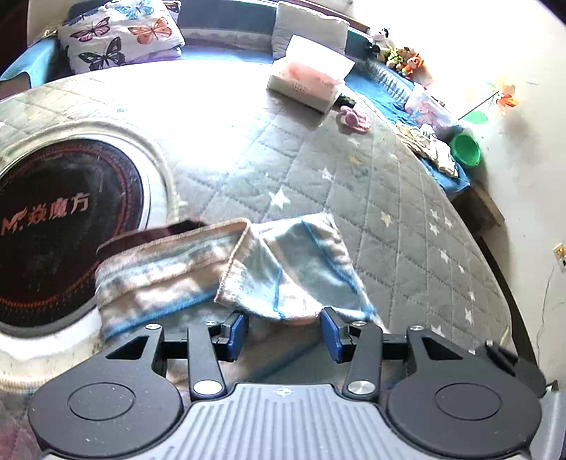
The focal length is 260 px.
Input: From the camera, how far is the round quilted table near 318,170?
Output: about 32.7 centimetres
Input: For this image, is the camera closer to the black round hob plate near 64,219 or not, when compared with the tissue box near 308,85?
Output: yep
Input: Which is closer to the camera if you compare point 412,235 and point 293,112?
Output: point 412,235
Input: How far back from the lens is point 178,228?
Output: about 18.3 centimetres
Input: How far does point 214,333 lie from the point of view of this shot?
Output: about 10.5 centimetres
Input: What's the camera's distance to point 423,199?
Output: about 39.4 centimetres
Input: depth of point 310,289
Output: about 20.1 centimetres
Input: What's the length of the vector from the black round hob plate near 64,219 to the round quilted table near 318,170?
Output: about 30.0 centimetres
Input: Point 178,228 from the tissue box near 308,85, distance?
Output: about 35.8 centimetres
